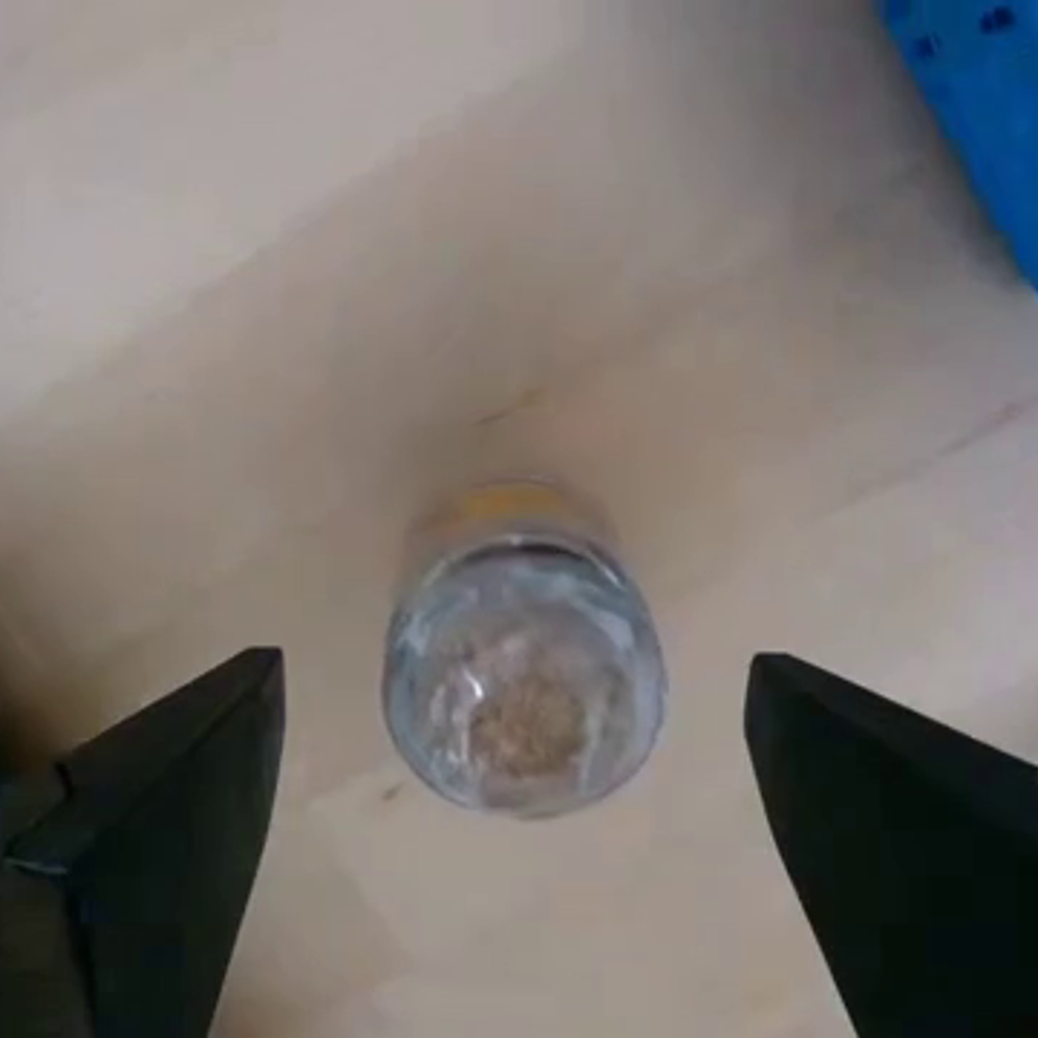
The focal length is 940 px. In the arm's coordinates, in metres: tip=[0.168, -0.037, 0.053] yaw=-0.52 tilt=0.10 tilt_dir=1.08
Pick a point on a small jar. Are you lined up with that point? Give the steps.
Small jar: pixel (523, 650)
Spot straight below the gripper: (505, 654)
Offset right in the image ≈ 0.002 m
Offset up in the image ≈ 0.000 m
Image right, in the arm's axes = (cos(yaw), sin(yaw)) = (cos(-0.52), sin(-0.52)) = (0.868, -0.497)
Image up, in the arm's axes = (-sin(yaw), cos(yaw)) = (0.497, 0.868)
Move = offset right × image right + offset up × image up = 0.002 × (0.868, -0.497) + 0.000 × (0.497, 0.868) = (0.002, -0.001) m
Goal = tip + move = (0.168, -0.037) + (0.002, -0.001) = (0.170, -0.038) m
Length of the move = √(0.002² + (-0.001)²) = 0.002 m
Lined up (within 0.02 m)? 0.002 < 0.02, so yes
